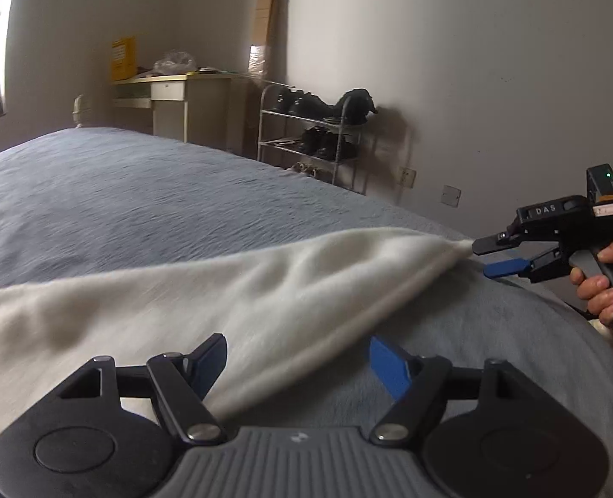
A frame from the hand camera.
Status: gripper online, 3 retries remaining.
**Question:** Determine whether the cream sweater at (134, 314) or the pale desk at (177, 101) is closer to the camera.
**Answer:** cream sweater

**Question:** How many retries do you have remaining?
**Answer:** I have 3 retries remaining.

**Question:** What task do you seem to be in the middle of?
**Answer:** It looks like I am helping to handle or spread out a cream piece of fabric on a bed, perhaps to fold it.

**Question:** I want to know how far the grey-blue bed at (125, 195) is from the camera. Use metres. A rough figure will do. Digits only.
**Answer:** 0.4

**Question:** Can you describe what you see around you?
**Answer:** I see a large grey-blue surface that looks like a bed, with a cream piece of fabric spread across it. A black clamp-like tool held by a hand is at the right, and my own gripper is at the bottom. Behind the bed are a rack of dark shoes and a pale desk with some things on top.

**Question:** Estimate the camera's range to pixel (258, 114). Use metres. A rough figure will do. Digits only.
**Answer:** 1.5

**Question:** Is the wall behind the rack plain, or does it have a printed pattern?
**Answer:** The wall is plain, with no printed pattern.

